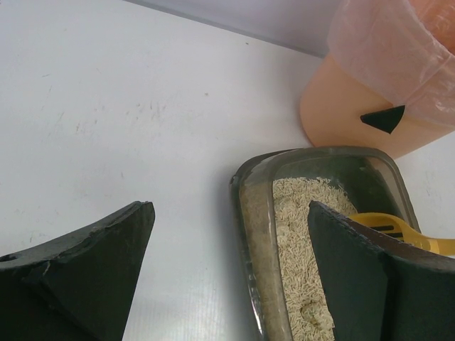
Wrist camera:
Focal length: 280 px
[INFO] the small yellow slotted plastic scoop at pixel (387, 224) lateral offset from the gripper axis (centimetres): right: 21.9
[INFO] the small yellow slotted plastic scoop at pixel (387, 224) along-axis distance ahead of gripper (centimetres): 11.1
